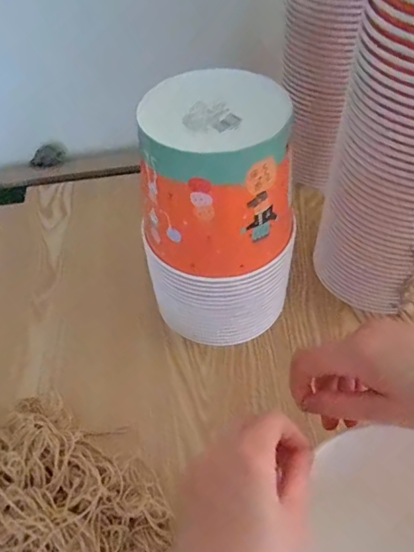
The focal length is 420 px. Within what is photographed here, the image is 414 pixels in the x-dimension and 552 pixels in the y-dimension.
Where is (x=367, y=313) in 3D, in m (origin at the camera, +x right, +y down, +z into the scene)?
(0.194, 0.045, 0.515)

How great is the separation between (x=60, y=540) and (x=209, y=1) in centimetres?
76.3

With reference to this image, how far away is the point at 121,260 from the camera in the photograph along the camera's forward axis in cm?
59.5

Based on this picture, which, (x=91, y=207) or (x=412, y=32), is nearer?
(x=412, y=32)

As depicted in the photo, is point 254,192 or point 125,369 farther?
point 125,369

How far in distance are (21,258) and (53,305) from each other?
10.3 centimetres

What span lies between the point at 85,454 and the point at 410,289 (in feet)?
1.24

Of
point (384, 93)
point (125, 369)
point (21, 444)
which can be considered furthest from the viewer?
point (125, 369)

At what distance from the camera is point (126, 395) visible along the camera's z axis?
471 mm

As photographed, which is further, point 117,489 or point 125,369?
point 125,369

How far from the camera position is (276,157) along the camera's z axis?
342 mm

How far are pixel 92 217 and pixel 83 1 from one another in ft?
1.43

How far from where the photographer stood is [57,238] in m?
0.63

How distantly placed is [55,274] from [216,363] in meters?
0.27

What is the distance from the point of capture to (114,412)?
0.46 meters

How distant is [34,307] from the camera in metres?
0.56

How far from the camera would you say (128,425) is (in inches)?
17.55

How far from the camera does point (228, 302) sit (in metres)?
0.50

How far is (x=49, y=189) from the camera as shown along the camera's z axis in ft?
2.32

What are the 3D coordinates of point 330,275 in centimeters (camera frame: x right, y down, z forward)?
(15.5, 0.0, 53.3)

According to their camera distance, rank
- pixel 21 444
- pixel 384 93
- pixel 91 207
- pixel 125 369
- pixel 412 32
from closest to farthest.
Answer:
1. pixel 412 32
2. pixel 384 93
3. pixel 21 444
4. pixel 125 369
5. pixel 91 207

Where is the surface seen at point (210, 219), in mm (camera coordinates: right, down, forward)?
(3, -48, 359)

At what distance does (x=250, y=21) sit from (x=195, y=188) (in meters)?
0.47
